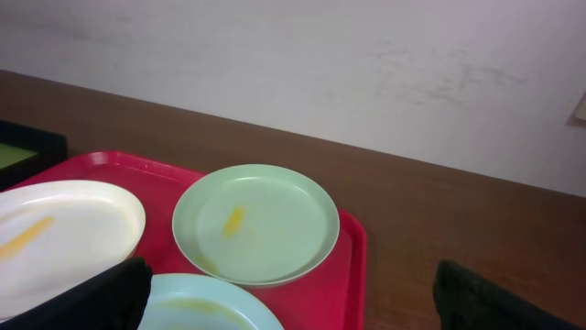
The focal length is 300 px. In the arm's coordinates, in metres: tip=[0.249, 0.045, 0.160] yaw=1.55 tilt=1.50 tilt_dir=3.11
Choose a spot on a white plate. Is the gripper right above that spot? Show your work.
White plate: pixel (71, 220)
Spot straight below the gripper: below the picture
Offset right in the picture ≈ -0.227 m
Offset up in the picture ≈ 0.191 m
Picture right, in the arm's axes = (cos(yaw), sin(yaw)) = (cos(1.55), sin(1.55)) = (0.021, 1.000)
Picture up, in the arm's axes = (-sin(yaw), cos(yaw)) = (-1.000, 0.021)
Move = offset right * picture right + offset up * picture up = -0.227 * (0.021, 1.000) + 0.191 * (-1.000, 0.021) = (-0.196, -0.223) m
New position = tip + move = (0.249, 0.045) + (-0.196, -0.223) = (0.053, -0.178) m
Distance to move = sqrt((-0.196)^2 + (-0.223)^2) = 0.297 m
Lined up (within 0.02 m)? 0.297 >= 0.02, so no
